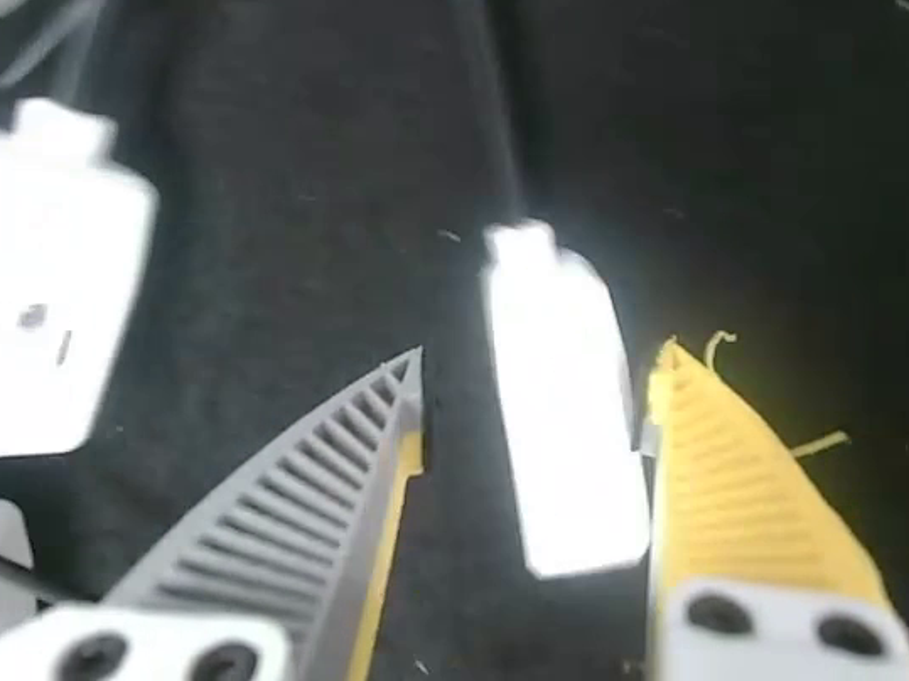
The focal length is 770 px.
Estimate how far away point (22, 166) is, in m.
0.113
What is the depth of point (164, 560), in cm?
8.2
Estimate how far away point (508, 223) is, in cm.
14.2
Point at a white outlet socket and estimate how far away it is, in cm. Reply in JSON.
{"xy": [56, 317], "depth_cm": 12.3}
